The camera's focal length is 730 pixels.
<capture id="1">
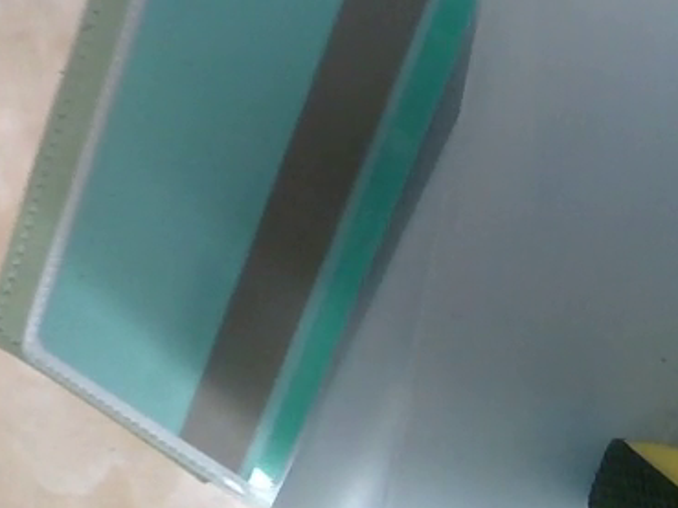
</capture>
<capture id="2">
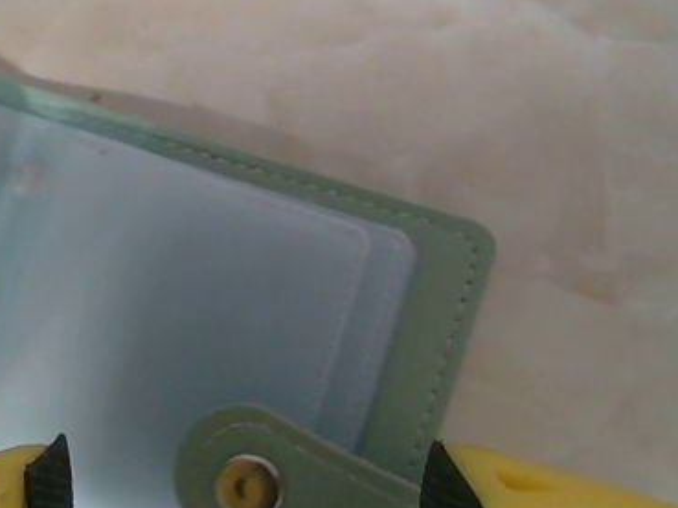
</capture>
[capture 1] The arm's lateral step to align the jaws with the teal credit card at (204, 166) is 0.7 cm to the left.
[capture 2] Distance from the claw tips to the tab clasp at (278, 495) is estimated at 2.1 cm.
